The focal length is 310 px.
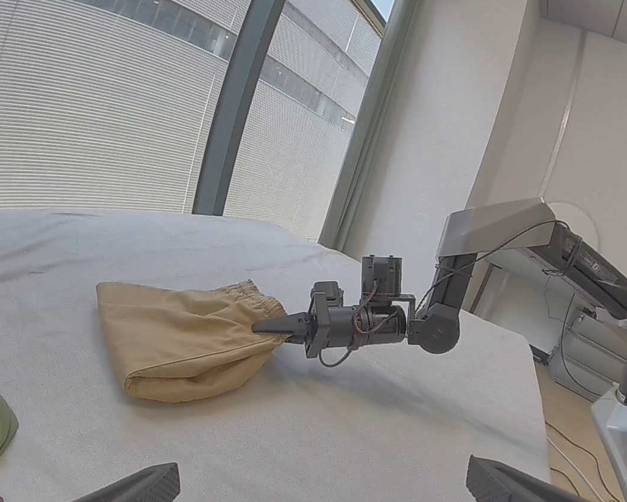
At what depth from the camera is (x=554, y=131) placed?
212.6 centimetres

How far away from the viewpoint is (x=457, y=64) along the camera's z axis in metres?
1.893

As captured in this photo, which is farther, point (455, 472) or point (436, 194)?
point (436, 194)

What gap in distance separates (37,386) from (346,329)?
14.48 inches

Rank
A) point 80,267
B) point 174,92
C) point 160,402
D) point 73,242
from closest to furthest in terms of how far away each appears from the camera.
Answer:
point 160,402 < point 80,267 < point 73,242 < point 174,92

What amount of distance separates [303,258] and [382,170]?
1.302 metres

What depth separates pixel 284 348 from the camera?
1.530 feet

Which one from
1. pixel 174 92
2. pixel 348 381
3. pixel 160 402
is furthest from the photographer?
pixel 174 92

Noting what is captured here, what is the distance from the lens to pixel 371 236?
7.272 ft

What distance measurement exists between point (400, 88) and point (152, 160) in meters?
1.701

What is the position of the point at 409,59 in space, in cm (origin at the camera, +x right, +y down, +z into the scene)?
(67.0, -139.5, 203.5)

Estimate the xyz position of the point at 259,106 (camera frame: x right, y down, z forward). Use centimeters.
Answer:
(-28.1, -76.4, 158.2)

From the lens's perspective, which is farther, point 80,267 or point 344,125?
point 344,125

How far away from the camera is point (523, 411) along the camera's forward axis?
472 mm

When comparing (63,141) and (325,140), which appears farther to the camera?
(325,140)

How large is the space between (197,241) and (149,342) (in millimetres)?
673

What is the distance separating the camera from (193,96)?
1362mm

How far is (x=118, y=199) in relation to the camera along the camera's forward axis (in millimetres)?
1234

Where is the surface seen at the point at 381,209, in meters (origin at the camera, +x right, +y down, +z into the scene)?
(0.477, -0.302, 2.183)

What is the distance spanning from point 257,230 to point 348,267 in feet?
1.575

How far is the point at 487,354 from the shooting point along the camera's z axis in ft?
2.341

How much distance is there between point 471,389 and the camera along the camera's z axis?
0.508 meters

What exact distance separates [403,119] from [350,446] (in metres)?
2.202
